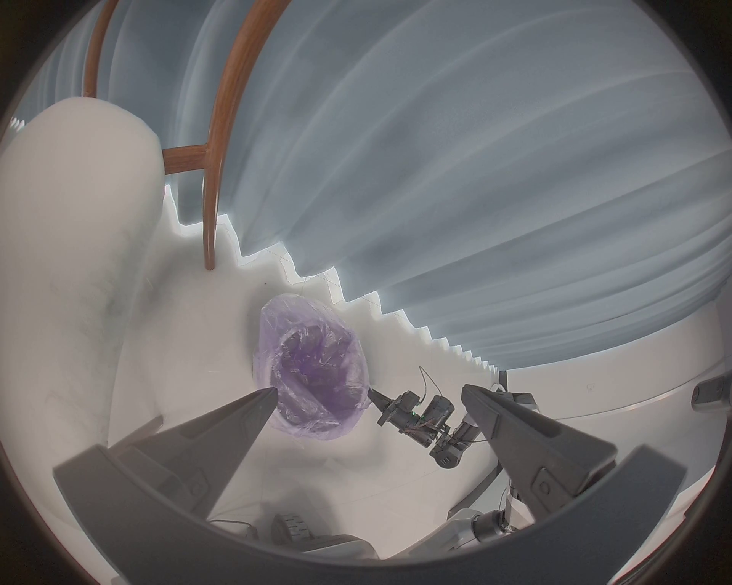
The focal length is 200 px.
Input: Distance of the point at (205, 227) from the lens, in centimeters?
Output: 30 centimeters
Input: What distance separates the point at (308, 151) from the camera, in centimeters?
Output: 27 centimeters
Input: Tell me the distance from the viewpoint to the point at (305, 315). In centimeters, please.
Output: 36 centimeters
